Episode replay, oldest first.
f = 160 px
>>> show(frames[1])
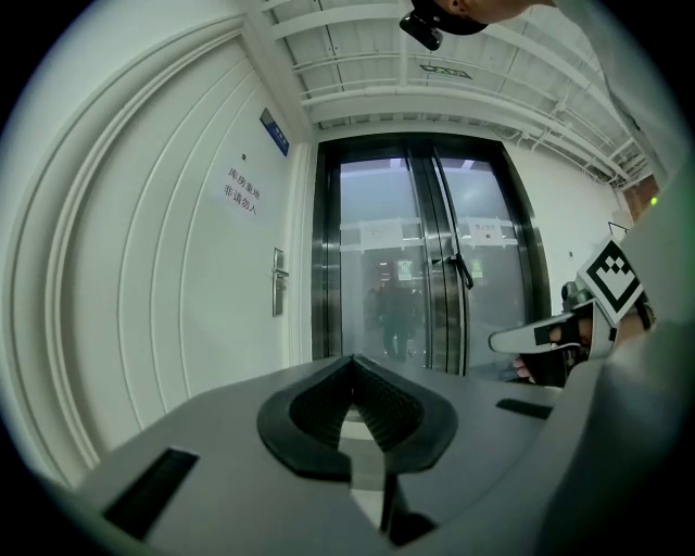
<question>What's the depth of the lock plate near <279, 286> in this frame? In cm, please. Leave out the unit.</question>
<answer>79.3</answer>
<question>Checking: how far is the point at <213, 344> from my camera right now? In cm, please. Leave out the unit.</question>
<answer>39.9</answer>
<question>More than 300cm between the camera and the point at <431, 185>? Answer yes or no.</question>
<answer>No</answer>
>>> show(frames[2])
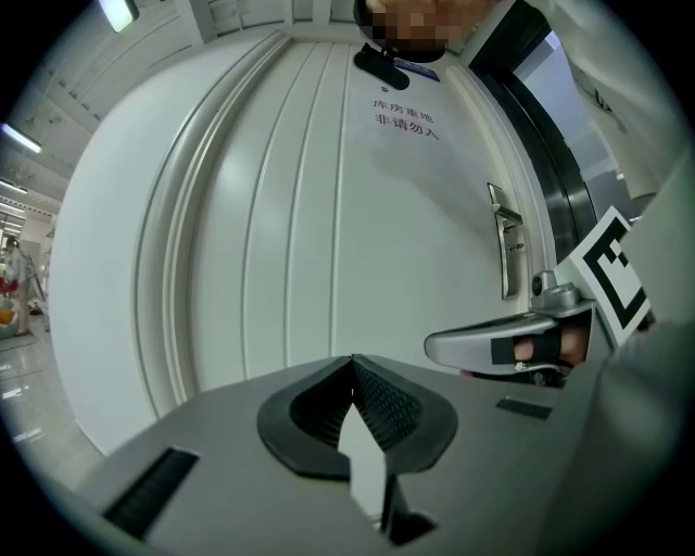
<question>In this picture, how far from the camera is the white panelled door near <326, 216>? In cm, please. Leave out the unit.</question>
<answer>28.1</answer>
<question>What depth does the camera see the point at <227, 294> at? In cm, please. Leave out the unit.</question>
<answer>24.4</answer>
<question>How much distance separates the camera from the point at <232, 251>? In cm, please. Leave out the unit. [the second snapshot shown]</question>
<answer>25.0</answer>
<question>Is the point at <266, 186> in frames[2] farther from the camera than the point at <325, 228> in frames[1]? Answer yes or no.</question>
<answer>No</answer>
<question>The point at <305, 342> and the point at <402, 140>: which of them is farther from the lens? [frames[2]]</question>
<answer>point at <402, 140></answer>
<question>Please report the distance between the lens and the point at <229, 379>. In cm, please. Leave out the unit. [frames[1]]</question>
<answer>42.9</answer>
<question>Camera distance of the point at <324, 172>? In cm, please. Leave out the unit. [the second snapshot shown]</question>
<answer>28.6</answer>
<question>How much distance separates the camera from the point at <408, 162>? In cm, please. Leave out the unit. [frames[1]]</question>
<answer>122.6</answer>
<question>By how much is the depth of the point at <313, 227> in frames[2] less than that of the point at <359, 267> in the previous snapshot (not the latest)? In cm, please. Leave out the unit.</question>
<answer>92.6</answer>
